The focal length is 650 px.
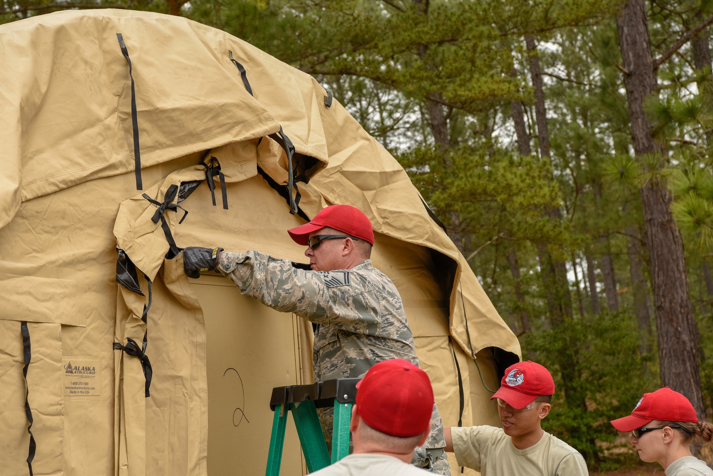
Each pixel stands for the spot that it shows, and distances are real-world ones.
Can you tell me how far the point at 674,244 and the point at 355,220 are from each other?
8328 mm

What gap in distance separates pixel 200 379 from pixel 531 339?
916 centimetres

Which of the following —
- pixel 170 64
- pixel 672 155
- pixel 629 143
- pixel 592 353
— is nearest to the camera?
pixel 170 64

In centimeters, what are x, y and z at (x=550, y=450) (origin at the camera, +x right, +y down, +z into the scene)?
(101, 110, 338)

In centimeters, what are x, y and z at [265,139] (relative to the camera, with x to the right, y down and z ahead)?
(-50, -54, 359)

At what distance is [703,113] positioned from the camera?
7.67 metres

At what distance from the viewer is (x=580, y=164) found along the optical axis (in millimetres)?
17656

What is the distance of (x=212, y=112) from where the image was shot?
3.35m

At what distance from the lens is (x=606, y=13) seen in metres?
9.68

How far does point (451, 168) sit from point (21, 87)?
24.3ft

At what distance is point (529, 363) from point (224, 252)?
1817 mm

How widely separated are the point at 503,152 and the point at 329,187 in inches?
559

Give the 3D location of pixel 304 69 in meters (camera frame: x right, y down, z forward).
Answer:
(-0.74, -2.40, 9.27)

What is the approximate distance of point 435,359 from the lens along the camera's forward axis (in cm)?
466

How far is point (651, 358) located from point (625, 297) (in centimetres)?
2095

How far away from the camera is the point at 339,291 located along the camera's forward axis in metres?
2.79

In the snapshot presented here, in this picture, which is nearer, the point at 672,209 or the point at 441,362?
the point at 441,362

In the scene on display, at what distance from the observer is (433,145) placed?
1047cm

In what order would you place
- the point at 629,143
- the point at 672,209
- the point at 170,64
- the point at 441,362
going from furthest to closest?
the point at 629,143, the point at 672,209, the point at 441,362, the point at 170,64

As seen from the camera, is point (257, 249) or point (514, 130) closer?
point (257, 249)

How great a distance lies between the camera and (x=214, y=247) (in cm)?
322

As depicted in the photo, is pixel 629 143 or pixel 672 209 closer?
pixel 672 209

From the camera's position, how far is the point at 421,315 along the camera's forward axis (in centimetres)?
470
